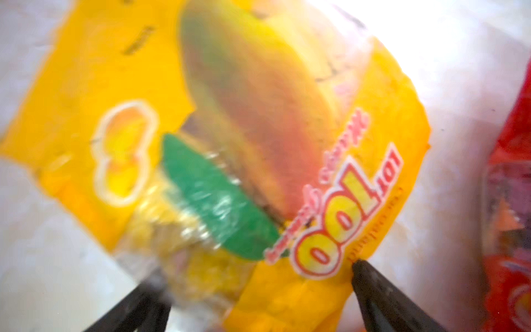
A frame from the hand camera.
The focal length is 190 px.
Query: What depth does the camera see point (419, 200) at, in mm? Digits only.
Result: 122
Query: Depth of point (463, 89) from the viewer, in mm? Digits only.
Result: 137
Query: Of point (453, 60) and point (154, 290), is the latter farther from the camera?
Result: Nope.
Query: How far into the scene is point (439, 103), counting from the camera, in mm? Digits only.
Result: 135
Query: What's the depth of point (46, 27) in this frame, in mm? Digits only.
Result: 138
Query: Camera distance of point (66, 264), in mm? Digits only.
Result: 110
